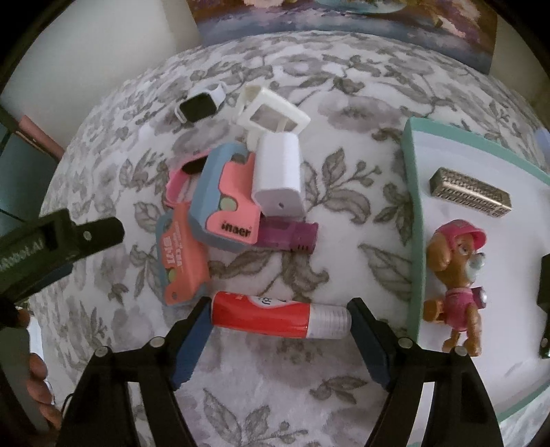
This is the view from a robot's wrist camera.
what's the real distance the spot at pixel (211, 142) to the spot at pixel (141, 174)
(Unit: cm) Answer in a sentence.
As the crow flies, the spot at pixel (211, 142) to the spot at pixel (141, 174) is 9.2 centimeters.
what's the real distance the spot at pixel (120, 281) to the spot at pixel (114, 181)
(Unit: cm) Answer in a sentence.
As the crow flies, the spot at pixel (120, 281) to the spot at pixel (114, 181) is 13.5 centimeters.
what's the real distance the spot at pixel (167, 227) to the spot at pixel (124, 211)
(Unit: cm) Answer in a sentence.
As the crow flies, the spot at pixel (167, 227) to the spot at pixel (124, 211) is 10.1 centimeters.
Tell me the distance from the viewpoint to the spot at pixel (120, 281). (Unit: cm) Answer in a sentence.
The range from the camera to the spot at pixel (120, 281) is 16.1 centimeters.
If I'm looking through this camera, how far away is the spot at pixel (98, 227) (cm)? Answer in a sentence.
Looking through the camera, the spot at pixel (98, 227) is about 9.0 centimeters away.
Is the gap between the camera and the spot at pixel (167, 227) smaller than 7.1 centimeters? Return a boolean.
false
